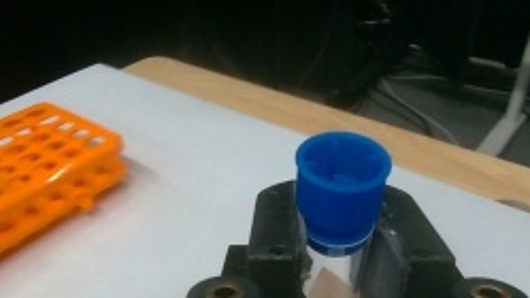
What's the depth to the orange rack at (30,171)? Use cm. 35.3 centimeters from the camera.
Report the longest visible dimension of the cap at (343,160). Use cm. That's around 1.8 centimeters.
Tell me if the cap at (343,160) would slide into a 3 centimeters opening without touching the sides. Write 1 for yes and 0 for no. 1
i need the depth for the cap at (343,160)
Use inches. The depth is 2.8 inches.
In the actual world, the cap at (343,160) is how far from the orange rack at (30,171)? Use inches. That's roughly 13.7 inches.
